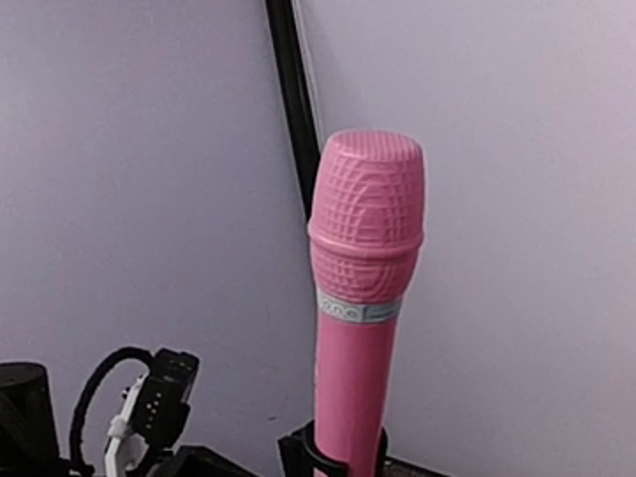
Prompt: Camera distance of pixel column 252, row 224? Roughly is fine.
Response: I'd say 0.89 meters.

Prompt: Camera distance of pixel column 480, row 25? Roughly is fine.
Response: I'd say 0.64 meters.

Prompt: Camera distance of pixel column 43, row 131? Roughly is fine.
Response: I'd say 0.71 meters.

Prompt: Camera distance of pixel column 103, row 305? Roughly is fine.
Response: I'd say 0.75 meters.

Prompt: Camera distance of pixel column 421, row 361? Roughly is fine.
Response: I'd say 0.83 meters.

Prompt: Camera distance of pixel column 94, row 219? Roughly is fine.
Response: I'd say 0.75 meters.

